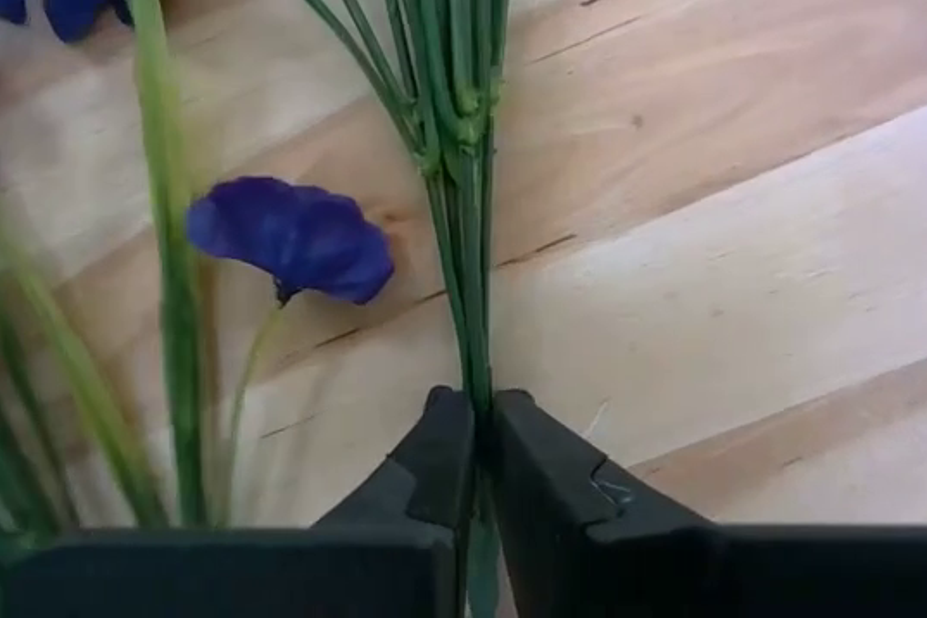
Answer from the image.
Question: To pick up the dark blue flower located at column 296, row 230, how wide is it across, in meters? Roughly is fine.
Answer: 0.02 meters

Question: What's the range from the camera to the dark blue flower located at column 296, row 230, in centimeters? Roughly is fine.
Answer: 10 centimeters

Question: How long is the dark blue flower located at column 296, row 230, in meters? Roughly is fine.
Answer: 0.04 meters

